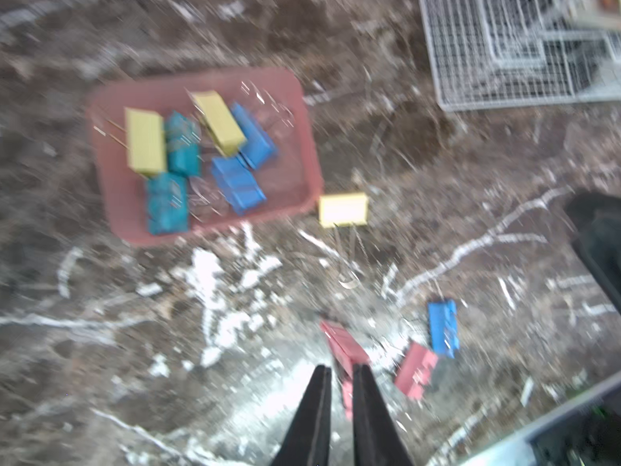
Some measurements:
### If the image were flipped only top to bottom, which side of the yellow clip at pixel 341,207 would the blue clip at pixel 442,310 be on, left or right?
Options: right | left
right

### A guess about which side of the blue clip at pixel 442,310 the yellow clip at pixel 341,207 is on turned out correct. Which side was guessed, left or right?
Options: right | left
left

